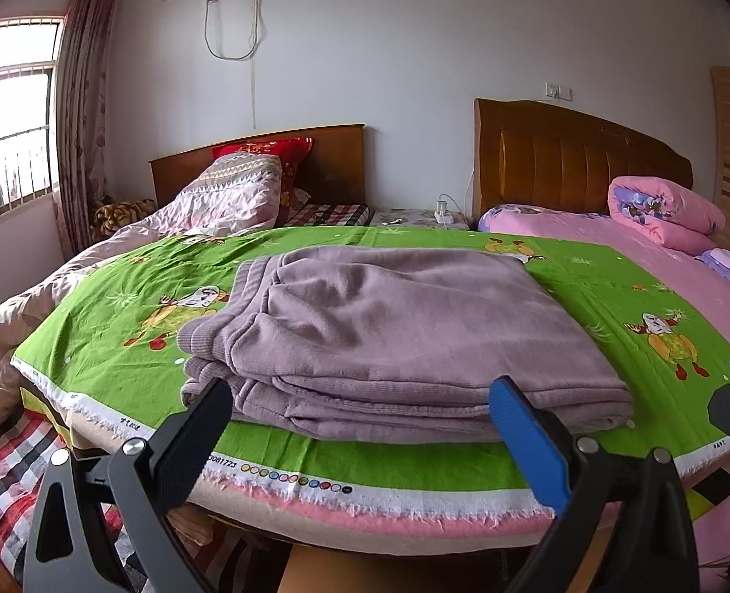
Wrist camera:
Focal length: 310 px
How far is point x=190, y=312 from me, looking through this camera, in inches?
Estimated at 13.6 inches.
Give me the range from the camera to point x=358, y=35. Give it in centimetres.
128.9 centimetres, roughly.
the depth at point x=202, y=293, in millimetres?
It's roughly 391 millimetres from the lens.
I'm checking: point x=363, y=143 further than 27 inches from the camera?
Yes.
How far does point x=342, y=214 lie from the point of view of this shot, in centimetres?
Its depth is about 154.4 centimetres.
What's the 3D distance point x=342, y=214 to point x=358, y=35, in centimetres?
Around 107.5 centimetres.
